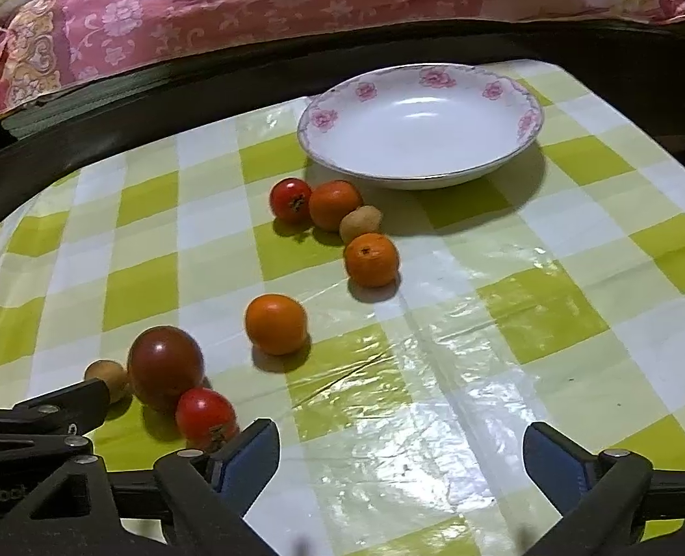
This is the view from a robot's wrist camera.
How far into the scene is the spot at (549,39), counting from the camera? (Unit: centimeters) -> About 44 centimeters
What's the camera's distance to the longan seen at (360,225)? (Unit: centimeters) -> About 28 centimeters
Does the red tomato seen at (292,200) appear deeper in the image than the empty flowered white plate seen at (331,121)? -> No
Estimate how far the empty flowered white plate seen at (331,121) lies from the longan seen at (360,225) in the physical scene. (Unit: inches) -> About 6 inches
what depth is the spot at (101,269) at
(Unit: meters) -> About 0.33 meters
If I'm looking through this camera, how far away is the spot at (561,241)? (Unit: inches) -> About 11 inches
